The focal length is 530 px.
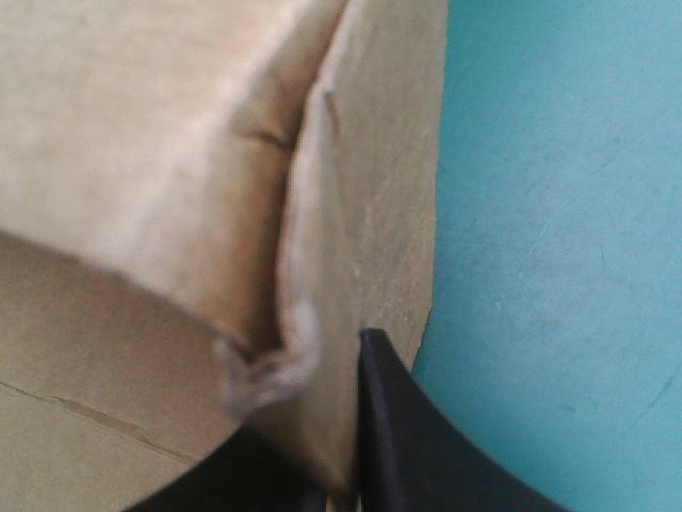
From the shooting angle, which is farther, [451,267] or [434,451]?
[451,267]

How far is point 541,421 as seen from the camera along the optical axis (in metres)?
0.204

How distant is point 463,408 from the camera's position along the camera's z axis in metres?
0.213

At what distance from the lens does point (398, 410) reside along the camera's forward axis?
0.278 ft

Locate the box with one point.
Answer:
(161, 160)

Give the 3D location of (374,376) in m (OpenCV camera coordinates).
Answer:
(0.006, 0.026, 0.096)

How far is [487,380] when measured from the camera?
8.40 inches

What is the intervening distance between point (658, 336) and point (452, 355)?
77mm

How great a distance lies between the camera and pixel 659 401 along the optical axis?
0.642 feet

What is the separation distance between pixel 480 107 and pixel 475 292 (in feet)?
0.292

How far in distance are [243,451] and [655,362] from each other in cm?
18.4

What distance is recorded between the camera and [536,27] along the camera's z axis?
10.05 inches

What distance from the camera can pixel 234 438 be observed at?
77mm

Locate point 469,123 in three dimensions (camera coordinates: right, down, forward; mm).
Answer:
(61, -51, 249)

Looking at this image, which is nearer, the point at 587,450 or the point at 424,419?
the point at 424,419

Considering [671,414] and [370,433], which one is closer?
[370,433]

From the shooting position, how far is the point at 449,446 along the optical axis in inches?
2.96

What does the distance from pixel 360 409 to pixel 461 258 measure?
14.4 centimetres
